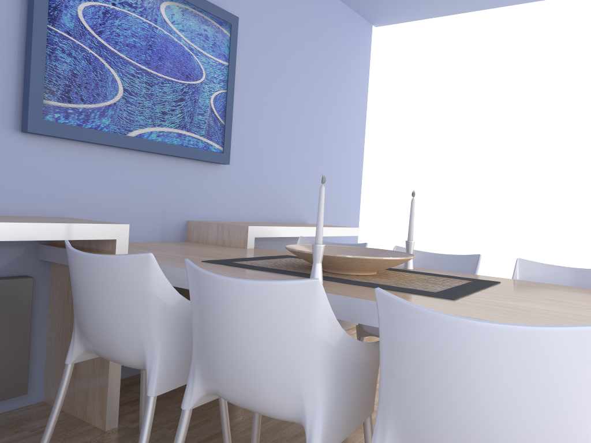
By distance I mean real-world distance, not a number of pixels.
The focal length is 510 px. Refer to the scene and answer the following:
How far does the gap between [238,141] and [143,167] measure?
0.78m

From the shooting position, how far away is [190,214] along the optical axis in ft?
9.86

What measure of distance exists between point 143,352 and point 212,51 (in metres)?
1.98

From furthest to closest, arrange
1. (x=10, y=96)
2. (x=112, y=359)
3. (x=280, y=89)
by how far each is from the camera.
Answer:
1. (x=280, y=89)
2. (x=10, y=96)
3. (x=112, y=359)

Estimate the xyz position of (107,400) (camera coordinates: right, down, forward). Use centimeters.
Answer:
(-76, 72, 207)

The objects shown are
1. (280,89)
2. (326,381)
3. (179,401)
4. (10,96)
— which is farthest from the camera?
(280,89)

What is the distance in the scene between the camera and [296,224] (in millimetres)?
3527

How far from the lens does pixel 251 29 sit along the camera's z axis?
132 inches

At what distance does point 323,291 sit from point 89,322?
0.86 meters

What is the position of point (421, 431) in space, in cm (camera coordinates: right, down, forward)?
(25, 42, 103)

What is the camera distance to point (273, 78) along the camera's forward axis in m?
3.57

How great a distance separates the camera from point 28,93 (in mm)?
2115

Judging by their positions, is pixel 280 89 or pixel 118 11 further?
pixel 280 89

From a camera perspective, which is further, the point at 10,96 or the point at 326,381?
the point at 10,96

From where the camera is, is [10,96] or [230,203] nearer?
[10,96]

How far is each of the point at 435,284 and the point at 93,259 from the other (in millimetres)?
1119

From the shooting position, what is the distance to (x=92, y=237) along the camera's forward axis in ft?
6.43

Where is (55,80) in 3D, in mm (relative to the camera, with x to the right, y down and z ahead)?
(-1032, -608, 2203)

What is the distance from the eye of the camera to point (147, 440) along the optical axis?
1500 mm

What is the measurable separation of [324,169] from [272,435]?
2.49 m

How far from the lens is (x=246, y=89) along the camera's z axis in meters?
3.34

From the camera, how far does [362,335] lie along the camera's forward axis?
2342 millimetres

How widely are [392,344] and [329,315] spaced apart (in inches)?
7.7
